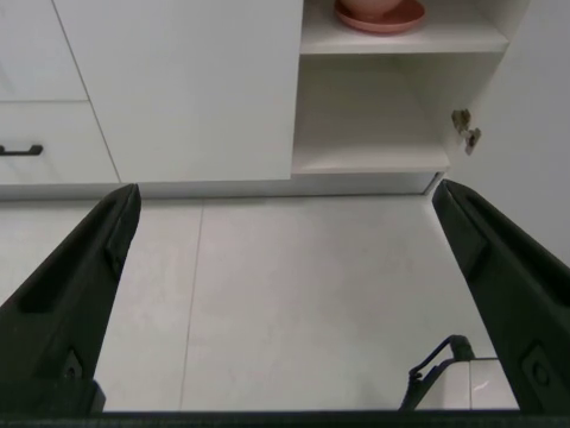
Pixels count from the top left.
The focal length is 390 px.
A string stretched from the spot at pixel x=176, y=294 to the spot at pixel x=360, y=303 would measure 15in.
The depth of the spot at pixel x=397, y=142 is 38in.
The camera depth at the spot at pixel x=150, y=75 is 26in.
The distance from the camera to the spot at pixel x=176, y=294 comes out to 31in.
